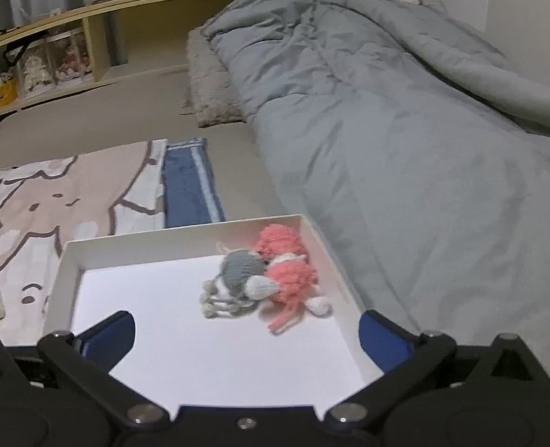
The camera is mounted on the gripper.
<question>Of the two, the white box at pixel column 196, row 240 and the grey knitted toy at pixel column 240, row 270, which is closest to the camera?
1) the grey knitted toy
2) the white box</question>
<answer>1</answer>
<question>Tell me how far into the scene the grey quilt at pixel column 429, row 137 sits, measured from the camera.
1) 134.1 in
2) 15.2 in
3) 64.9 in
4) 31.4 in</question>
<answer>2</answer>
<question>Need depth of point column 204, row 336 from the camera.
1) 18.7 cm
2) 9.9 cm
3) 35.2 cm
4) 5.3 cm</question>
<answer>3</answer>
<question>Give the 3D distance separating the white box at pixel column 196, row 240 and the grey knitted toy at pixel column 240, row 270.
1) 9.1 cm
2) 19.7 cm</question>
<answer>1</answer>
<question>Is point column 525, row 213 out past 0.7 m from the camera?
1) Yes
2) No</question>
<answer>2</answer>
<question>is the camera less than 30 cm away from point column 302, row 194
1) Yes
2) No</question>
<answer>2</answer>
